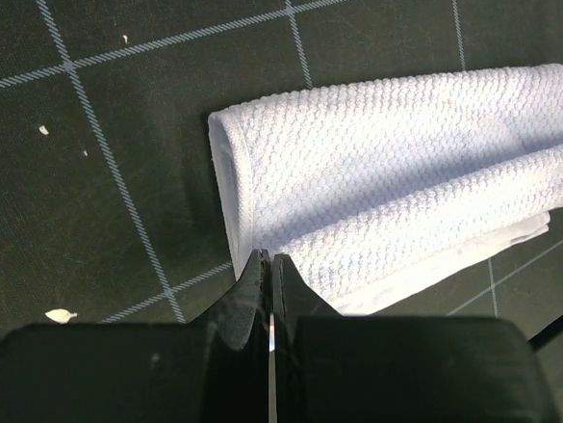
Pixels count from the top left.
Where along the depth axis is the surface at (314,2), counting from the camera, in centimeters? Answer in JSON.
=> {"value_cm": 19.0}
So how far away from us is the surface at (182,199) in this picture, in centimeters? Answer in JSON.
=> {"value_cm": 17.9}
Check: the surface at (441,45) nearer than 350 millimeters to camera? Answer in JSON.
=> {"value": true}
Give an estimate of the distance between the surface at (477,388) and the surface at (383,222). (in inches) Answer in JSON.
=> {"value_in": 5.9}
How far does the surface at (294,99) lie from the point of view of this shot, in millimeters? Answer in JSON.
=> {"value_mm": 174}
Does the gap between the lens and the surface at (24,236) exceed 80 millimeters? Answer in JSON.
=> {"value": true}
